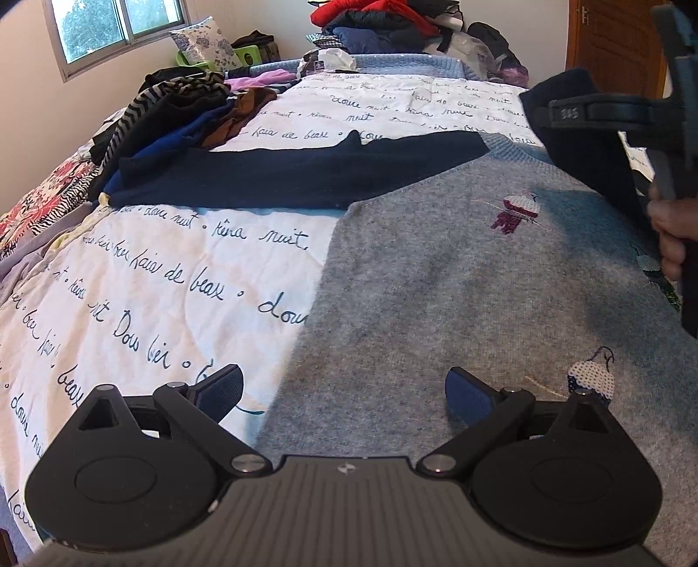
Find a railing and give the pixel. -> Railing not visible.
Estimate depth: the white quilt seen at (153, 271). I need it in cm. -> 26.1
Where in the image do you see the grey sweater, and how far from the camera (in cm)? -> (480, 279), 20.9 centimetres
